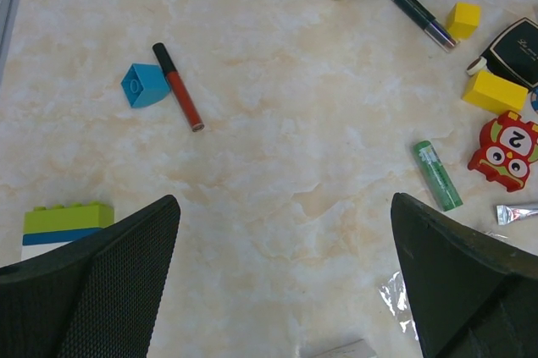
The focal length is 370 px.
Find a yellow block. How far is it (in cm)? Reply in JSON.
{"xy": [496, 95], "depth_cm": 35.4}
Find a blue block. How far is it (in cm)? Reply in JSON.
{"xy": [145, 85], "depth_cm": 34.8}
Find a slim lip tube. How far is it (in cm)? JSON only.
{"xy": [509, 213], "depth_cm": 34.1}
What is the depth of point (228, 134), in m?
0.37
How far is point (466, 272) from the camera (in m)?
0.09
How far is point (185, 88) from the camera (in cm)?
37.1
